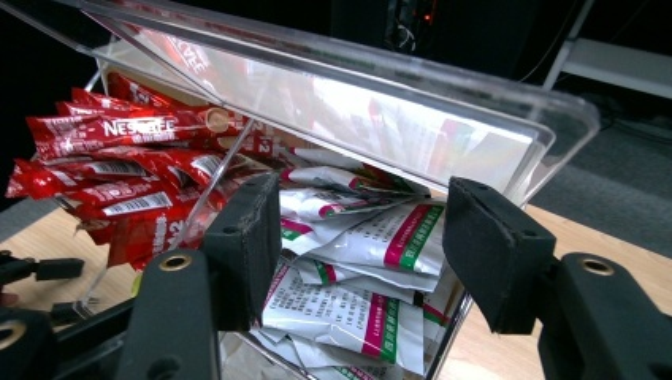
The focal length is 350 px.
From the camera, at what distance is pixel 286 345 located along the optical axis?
5.64 inches

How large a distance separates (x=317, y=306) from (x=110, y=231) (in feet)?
0.341

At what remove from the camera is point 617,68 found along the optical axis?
1410mm

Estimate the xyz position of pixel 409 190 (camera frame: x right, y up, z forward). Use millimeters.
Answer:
(42, -1, 196)

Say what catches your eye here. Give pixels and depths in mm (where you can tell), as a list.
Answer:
- tilted lid (357, 111)
- white sachets (371, 244): 158 mm

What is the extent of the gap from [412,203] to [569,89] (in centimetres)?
207.0

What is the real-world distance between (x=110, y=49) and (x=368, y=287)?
8.49 inches

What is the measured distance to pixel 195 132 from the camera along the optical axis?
20.4 cm

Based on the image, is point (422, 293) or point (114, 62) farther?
point (114, 62)

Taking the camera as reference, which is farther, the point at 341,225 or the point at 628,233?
the point at 628,233

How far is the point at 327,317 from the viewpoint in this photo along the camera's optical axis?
146 mm

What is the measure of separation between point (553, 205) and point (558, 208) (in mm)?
20

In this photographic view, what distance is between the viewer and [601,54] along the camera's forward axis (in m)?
1.409

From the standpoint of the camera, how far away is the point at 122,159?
0.193 meters

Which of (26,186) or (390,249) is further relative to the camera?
(26,186)

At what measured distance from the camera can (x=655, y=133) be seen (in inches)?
63.14

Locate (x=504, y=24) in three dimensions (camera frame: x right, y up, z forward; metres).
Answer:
(0.696, 0.680, 1.407)

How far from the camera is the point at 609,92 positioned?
1758mm
